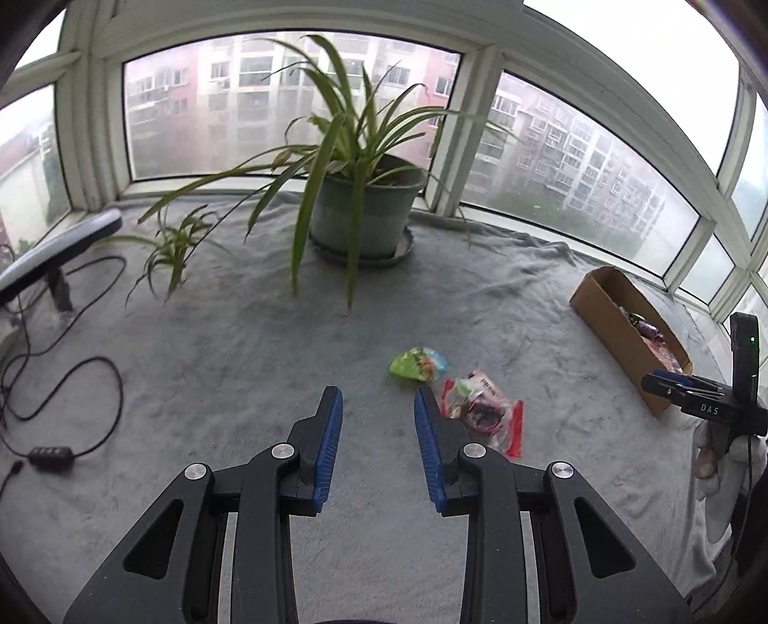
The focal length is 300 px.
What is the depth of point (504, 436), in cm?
22.5
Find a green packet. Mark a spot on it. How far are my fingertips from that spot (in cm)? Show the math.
Where the fingertips would meet: pixel (377, 396), depth ~ 13.1 cm
Green packet: pixel (419, 363), depth ~ 25.9 cm
Forward = object depth - fingertip depth = 25.9 - 13.1 = 12.8 cm
Right of the fingertips ~ 3.6 cm
Down from the fingertips ~ 0.4 cm
Total distance = sqrt(forward**2 + right**2 + down**2) = sqrt(12.8**2 + 3.6**2 + 0.4**2) = 13.3 cm
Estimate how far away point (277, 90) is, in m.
0.352
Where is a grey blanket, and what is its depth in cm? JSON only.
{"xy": [240, 360], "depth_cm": 24.3}
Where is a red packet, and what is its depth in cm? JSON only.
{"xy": [485, 412], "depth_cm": 22.3}
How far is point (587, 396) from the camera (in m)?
0.284
